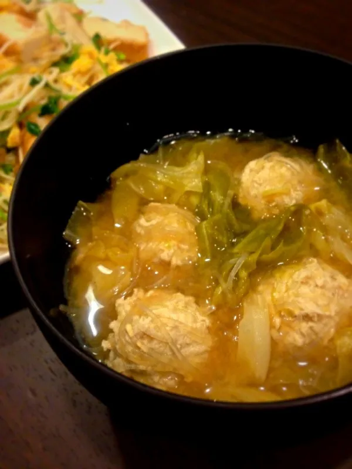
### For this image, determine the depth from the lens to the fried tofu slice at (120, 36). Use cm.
about 41.0 cm

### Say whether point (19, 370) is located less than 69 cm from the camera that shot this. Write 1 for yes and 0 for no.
1

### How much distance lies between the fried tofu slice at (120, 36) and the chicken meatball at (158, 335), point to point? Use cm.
about 20.7 cm

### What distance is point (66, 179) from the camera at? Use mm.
about 306 mm

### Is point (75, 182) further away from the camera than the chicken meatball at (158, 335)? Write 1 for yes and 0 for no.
1

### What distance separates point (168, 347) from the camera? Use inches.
about 10.1 in

